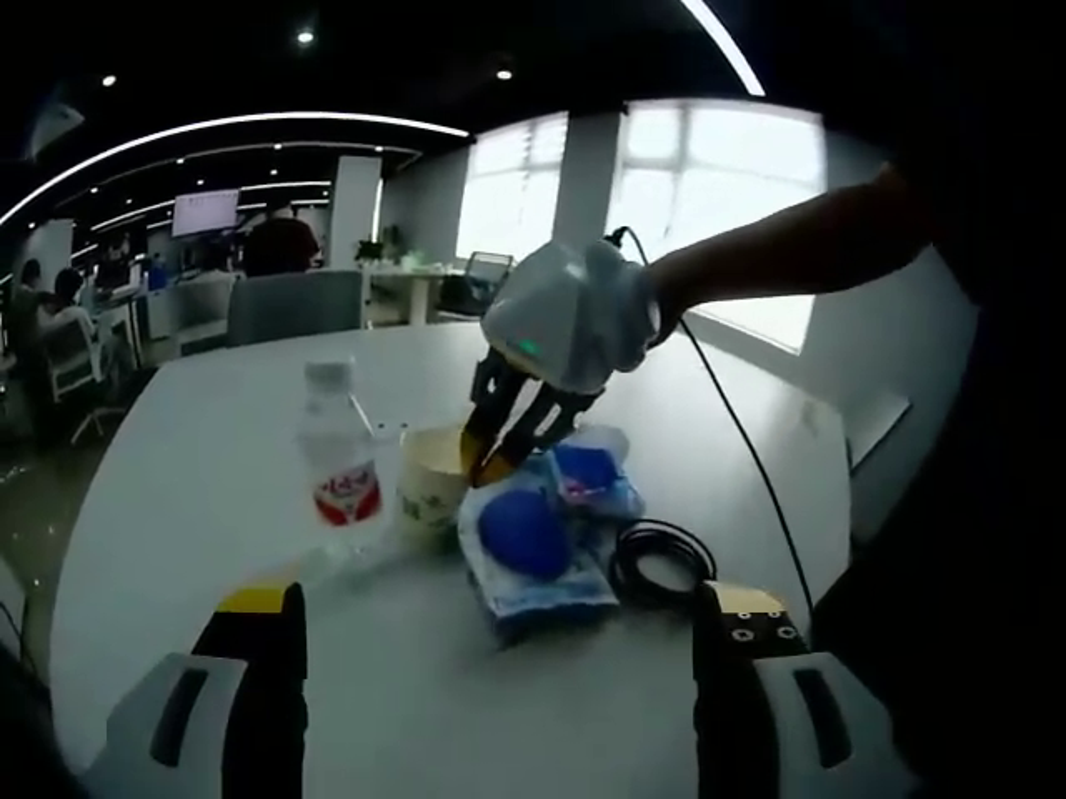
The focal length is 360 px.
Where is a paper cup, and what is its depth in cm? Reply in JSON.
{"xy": [430, 490], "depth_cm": 27.0}
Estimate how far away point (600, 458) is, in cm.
38.0
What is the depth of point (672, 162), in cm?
188.8
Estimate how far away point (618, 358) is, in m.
0.17
